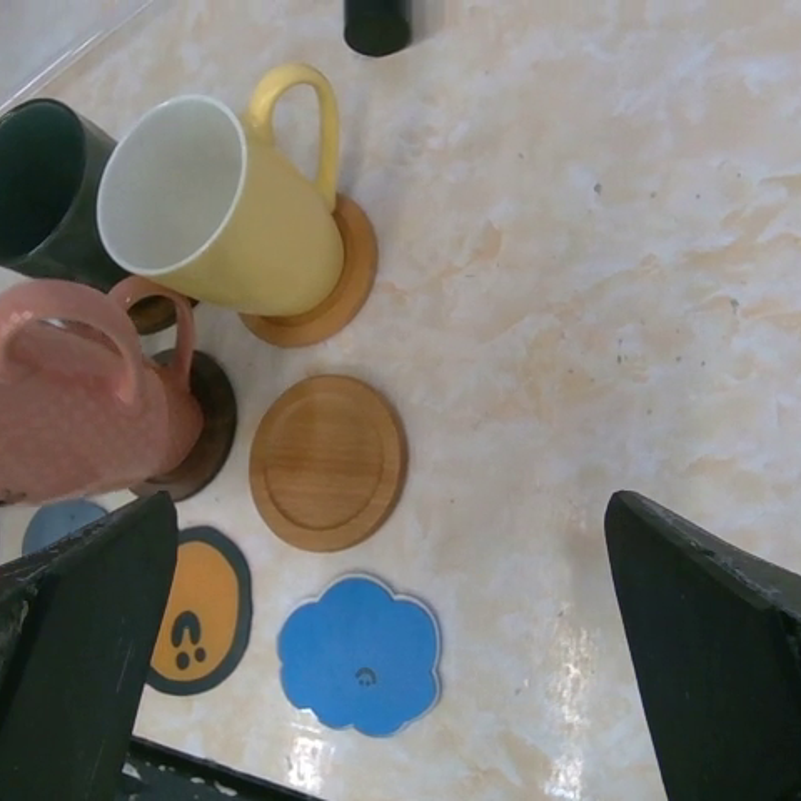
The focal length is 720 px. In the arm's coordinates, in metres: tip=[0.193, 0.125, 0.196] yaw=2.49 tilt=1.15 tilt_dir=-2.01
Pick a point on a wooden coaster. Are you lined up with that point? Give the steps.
Wooden coaster: at (327, 446)
Going straight down, the gripper lands at: (572, 544)
Offset right in the picture ≈ -0.120 m
Offset up in the picture ≈ 0.050 m
Picture right, in the arm's axes = (cos(yaw), sin(yaw)) = (cos(2.49), sin(2.49)) = (-0.795, 0.606)
Picture up, in the arm's axes = (-sin(yaw), cos(yaw)) = (-0.606, -0.795)
Move = offset right * picture right + offset up * picture up = -0.120 * (-0.795, 0.606) + 0.050 * (-0.606, -0.795) = (0.065, -0.112) m
New position = tip + move = (0.193, 0.125) + (0.065, -0.112) = (0.258, 0.013) m
Length of the move = sqrt(0.065^2 + (-0.112)^2) = 0.129 m
Lined up (within 0.02 m)? 0.129 >= 0.02, so no
